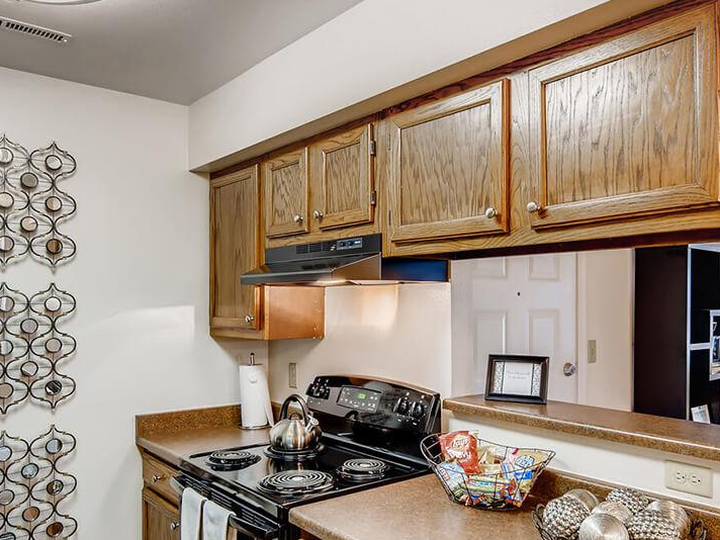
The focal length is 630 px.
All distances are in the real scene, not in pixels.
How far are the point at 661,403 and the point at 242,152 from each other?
2.25m

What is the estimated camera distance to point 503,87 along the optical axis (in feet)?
5.33

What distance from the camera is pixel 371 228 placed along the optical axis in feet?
6.76

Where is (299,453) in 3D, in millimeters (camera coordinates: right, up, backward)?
(-218, -677, -2302)

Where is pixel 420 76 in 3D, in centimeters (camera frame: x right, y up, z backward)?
(17, 53, -176)

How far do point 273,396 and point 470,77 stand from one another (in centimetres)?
197

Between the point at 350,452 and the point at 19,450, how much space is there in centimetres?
134

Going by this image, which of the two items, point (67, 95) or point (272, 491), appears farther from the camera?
point (67, 95)

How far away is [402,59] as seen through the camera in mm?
1829

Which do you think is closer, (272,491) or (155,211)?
(272,491)

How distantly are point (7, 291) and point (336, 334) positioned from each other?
1.31 m

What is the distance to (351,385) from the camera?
2.53m

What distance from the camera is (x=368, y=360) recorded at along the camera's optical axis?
2531 mm

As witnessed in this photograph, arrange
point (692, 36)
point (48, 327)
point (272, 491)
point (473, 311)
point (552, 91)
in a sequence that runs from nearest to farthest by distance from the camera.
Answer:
point (692, 36)
point (552, 91)
point (272, 491)
point (473, 311)
point (48, 327)

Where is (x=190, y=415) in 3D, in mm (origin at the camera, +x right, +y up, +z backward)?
(-799, -693, -3019)

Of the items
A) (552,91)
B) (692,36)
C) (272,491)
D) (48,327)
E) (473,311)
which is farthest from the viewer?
(48,327)

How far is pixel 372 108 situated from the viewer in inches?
80.0

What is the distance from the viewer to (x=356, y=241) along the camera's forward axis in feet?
6.87

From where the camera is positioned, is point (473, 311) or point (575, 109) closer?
point (575, 109)

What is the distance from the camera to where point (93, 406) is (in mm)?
2770

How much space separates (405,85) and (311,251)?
2.40 ft

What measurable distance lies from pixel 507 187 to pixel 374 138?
603 mm

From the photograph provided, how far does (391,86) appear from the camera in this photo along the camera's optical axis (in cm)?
186
